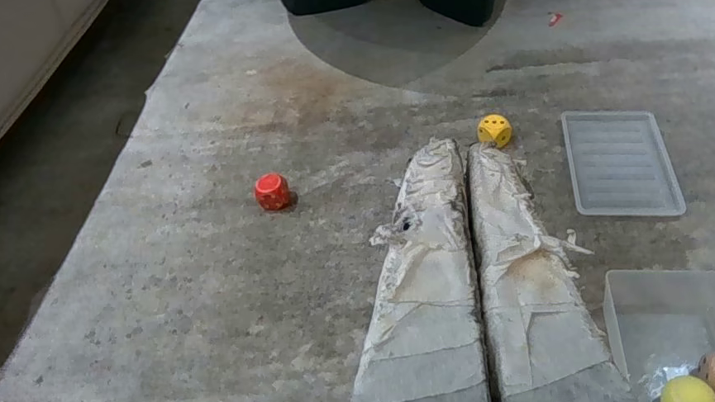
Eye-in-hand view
* **lens-to-pixel (213, 289) distance:** 0.926 metres
* **pixel (213, 289) distance from pixel (123, 393):** 0.196 metres
* **pixel (20, 179) range from camera:** 1.198 metres
* **proximity winner pixel (123, 393) vs pixel (326, 172):** pixel (123, 393)
* **pixel (194, 308) depth:** 0.910 metres
* **pixel (113, 91) vs pixel (500, 135) nearer camera:** pixel (500, 135)
